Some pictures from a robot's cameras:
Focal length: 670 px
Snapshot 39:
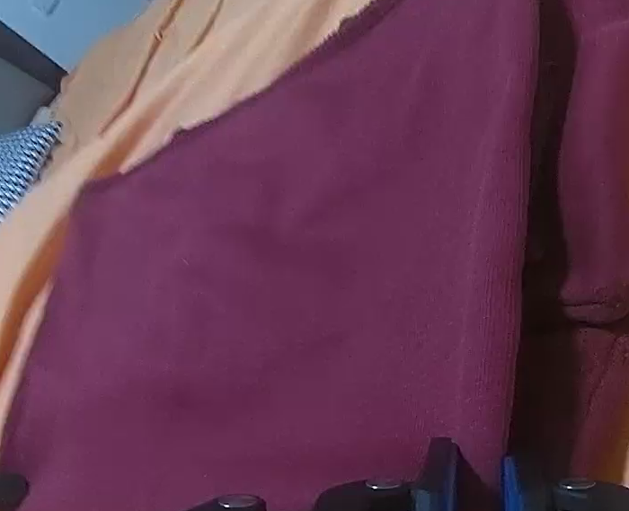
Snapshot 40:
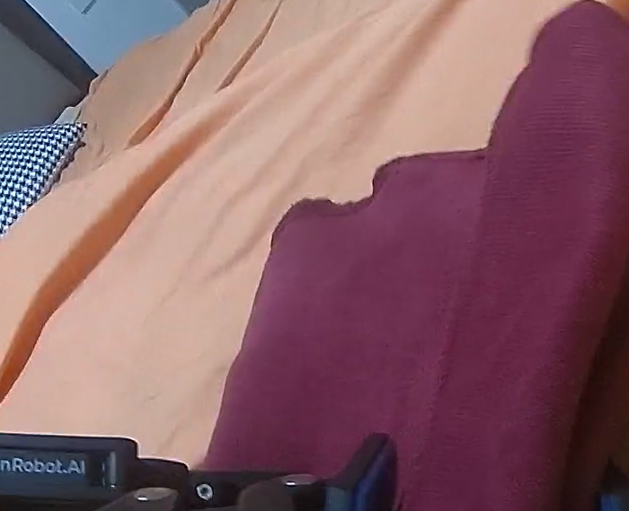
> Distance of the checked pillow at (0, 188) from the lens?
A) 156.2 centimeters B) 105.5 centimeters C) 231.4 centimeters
A)
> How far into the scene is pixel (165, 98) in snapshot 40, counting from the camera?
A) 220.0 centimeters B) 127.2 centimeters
B)
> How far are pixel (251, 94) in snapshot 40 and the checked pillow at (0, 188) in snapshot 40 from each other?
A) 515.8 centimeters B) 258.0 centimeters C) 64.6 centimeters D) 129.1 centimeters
D)
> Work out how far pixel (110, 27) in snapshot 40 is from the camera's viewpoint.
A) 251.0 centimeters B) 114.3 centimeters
A)
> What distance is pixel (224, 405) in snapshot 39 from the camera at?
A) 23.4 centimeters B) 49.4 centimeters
A)
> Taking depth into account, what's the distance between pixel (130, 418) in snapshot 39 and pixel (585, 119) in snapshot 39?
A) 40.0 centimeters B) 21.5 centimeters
B)
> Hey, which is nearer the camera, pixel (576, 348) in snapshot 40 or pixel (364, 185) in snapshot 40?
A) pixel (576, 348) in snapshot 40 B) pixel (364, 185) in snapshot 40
A)
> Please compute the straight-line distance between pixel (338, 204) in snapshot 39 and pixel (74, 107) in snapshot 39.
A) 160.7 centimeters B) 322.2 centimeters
A)
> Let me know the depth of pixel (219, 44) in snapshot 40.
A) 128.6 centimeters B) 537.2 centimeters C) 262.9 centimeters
A)
